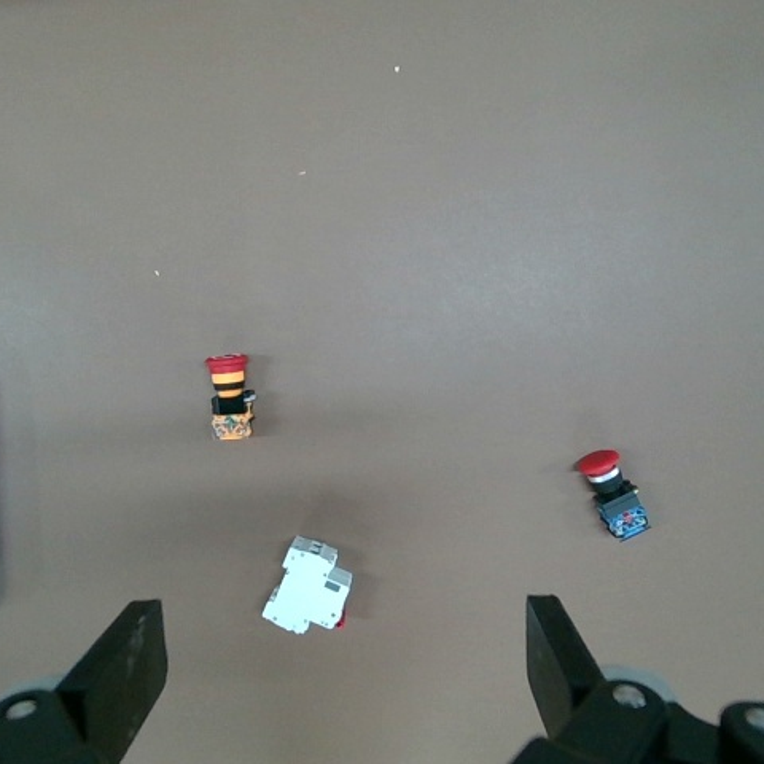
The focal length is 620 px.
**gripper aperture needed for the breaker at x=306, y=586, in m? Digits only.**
0.062

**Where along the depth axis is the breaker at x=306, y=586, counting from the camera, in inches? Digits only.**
22.3

